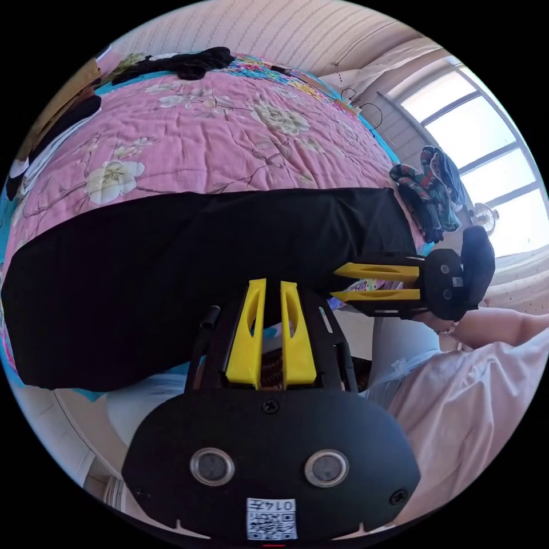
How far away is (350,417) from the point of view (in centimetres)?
4.1

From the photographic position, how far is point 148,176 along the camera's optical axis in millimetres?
165

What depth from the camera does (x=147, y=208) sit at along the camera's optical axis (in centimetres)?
15.9

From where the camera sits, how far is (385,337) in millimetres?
372

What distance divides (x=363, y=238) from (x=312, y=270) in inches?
6.84

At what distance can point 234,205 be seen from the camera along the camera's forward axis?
0.715ft

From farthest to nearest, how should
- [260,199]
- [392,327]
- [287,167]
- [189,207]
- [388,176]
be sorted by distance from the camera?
1. [388,176]
2. [392,327]
3. [287,167]
4. [260,199]
5. [189,207]

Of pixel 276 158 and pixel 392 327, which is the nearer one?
pixel 276 158

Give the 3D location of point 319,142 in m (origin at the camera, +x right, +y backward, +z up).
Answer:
(0.127, -0.360, 0.407)

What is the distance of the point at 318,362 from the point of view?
67 mm

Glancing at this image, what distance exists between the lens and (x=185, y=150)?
0.656 ft

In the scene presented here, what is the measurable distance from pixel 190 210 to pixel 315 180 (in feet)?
0.866

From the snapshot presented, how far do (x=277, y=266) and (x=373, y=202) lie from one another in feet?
1.247

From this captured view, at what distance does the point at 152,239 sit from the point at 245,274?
12.9cm

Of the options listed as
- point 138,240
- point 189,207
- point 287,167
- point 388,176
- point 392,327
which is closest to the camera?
point 138,240

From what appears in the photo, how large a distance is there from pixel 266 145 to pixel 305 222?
0.207 metres

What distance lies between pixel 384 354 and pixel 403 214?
1.704 feet

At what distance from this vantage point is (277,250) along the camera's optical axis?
0.238 metres

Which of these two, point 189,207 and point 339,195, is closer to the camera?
point 189,207

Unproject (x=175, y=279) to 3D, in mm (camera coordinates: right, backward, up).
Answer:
(-123, -175, 2)

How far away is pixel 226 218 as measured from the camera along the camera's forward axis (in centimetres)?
20.9

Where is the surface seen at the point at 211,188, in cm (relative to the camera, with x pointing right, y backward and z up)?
(-10.0, -21.2, 14.1)

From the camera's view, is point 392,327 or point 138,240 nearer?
point 138,240
